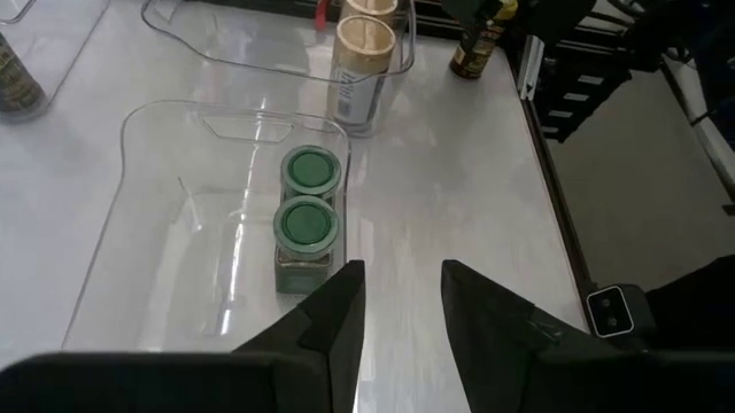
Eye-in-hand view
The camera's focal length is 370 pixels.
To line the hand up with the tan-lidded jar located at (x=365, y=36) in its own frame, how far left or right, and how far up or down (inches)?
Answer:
You'd move 0.6 inches to the left and 3.6 inches up.
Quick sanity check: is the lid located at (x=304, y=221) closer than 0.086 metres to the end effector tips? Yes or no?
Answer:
No.
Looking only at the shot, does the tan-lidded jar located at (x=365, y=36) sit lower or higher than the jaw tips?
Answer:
In the shot, the tan-lidded jar located at (x=365, y=36) appears higher than the jaw tips.
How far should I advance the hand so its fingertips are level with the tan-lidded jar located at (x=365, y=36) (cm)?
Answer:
30.1 centimetres.
